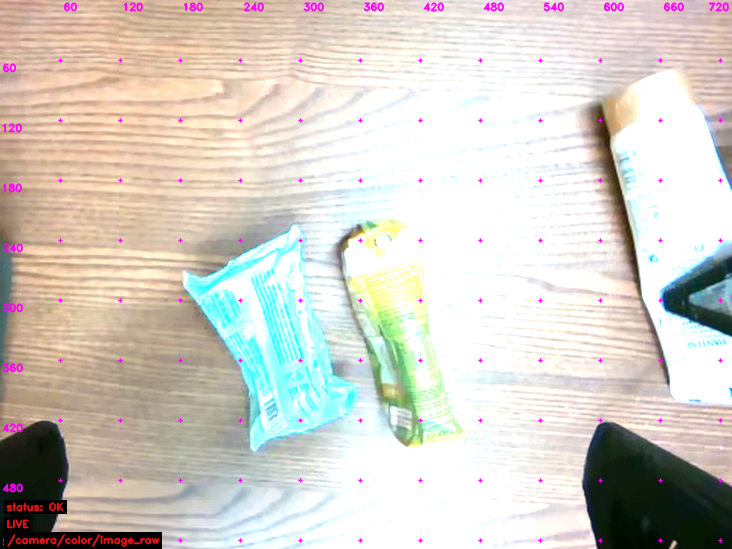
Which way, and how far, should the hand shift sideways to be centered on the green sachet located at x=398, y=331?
0.047 m to the right
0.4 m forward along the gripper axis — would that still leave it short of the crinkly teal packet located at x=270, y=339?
no
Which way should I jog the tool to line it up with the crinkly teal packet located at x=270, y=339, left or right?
left
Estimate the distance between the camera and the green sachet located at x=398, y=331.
0.285 m
